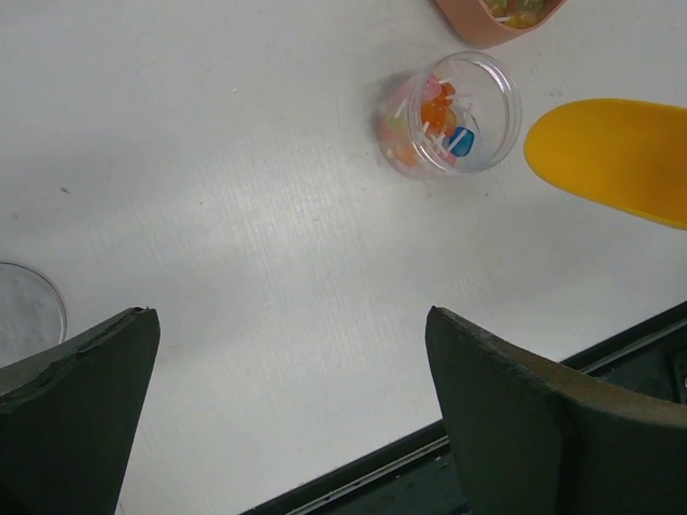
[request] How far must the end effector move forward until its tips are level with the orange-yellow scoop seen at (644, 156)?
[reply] Approx. 0.126 m.
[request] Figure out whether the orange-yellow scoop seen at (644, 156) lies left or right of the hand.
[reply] Right.
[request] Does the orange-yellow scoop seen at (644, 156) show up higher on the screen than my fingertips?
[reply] Yes.
